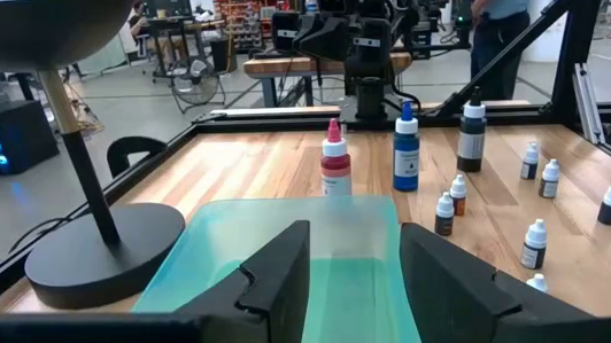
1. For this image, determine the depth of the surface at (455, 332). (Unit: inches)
About 2.8 inches from the camera.
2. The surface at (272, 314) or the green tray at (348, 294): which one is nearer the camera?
That would be the surface at (272, 314).
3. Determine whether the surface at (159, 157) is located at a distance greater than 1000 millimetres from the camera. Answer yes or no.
No.
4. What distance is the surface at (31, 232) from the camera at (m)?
The surface at (31, 232) sits about 0.457 metres away.
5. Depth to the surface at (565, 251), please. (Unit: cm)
It's roughly 34.9 centimetres from the lens.
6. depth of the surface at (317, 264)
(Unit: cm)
It's about 37.4 centimetres away.
